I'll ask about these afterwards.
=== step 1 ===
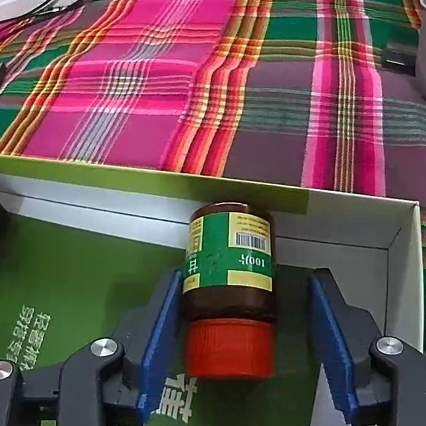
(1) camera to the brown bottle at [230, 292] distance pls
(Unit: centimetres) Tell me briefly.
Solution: 10.2 cm from the camera.
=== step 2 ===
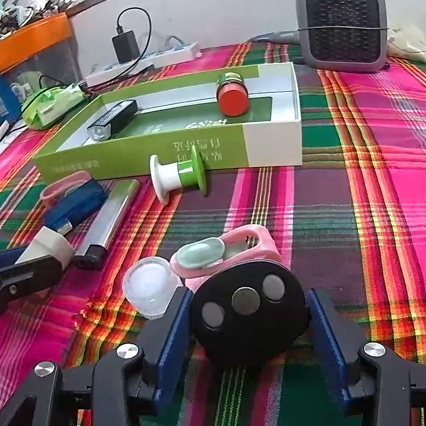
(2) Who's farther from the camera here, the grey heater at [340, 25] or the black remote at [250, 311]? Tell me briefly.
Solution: The grey heater, it's more distant.
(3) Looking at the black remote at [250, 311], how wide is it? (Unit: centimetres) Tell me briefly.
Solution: About 4.5 cm.
